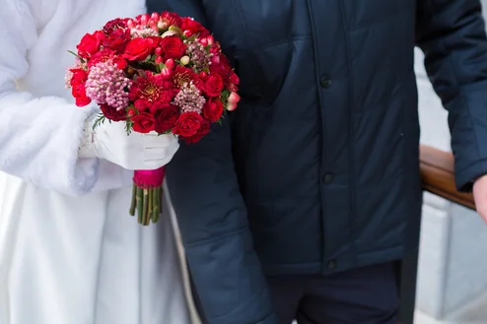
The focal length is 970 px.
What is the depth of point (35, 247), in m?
1.790
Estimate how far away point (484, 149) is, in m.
1.877
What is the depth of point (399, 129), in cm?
192.5
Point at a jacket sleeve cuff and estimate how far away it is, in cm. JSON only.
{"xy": [485, 169], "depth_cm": 186.2}
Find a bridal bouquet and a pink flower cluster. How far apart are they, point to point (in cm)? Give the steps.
Bridal bouquet: at (155, 87), depth ≈ 151.9 cm
Pink flower cluster: at (108, 86), depth ≈ 149.5 cm
Difference in the image plane ≈ 6.8 cm
Depth difference = 151.9 − 149.5 = 2.4 cm
Straight-line distance = √(difference in the image plane² + depth difference²) = √(6.8² + 2.4²) = 7.2 cm
